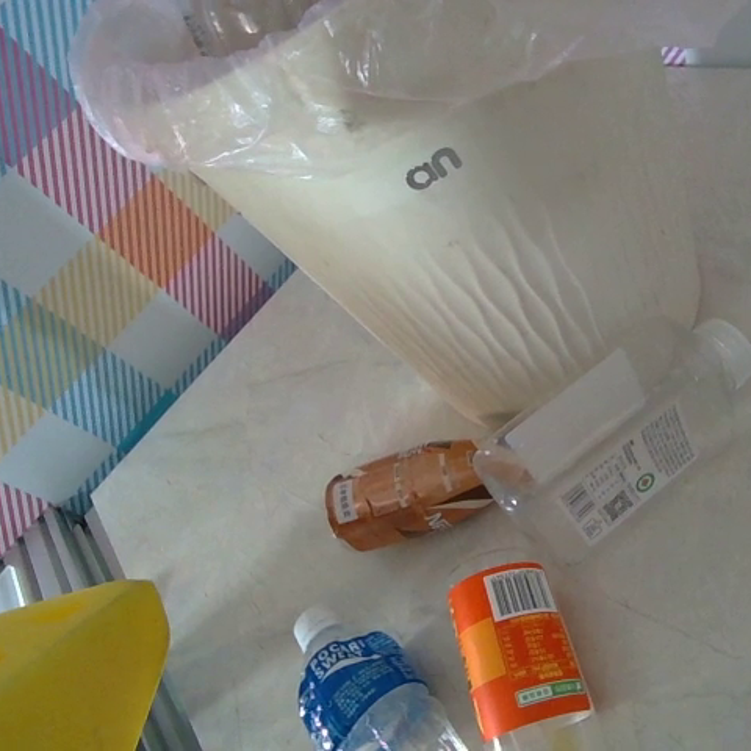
[request] To find the brown bottle seen at (410,493) in the image after spotting the white bottle cap seen at (740,360), should I look right or left?
[reply] left
[request] Moving a pointer rightward across the image, is the white bottle cap seen at (740,360) reached after the brown bottle seen at (410,493)?
[reply] yes
[request] In a NumPy image array indexed as img[row, col] with row 0 at the top, is the row index of the white bottle cap seen at (740,360) larger than that of the brown bottle seen at (410,493)?
[reply] no
